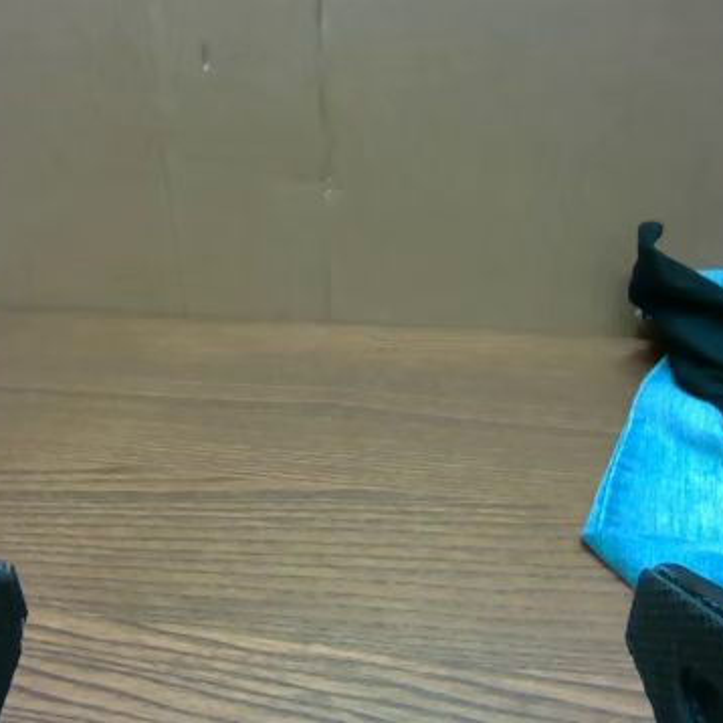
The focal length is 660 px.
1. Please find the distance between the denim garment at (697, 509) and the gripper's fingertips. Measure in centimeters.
35.1 centimeters, roughly.
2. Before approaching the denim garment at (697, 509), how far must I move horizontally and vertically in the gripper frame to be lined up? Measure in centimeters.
Move 21.0 centimeters to the right and 16.2 centimeters down.
